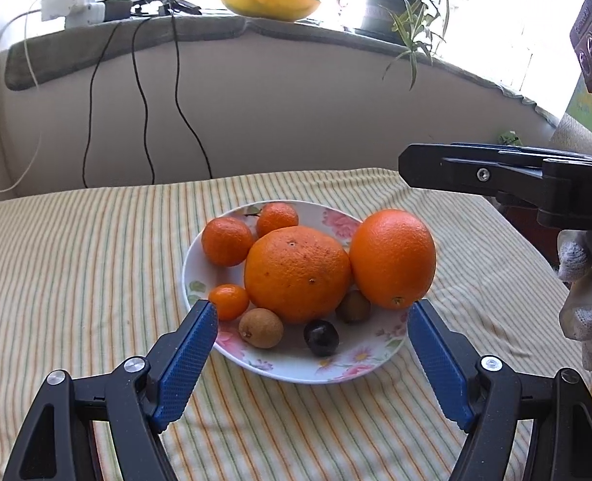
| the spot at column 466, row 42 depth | 118.6 centimetres |
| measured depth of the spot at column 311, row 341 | 17.8 centimetres |
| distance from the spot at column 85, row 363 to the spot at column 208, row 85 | 40.6 centimetres |
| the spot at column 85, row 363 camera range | 16.1 centimetres |
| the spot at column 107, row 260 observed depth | 23.2 centimetres |
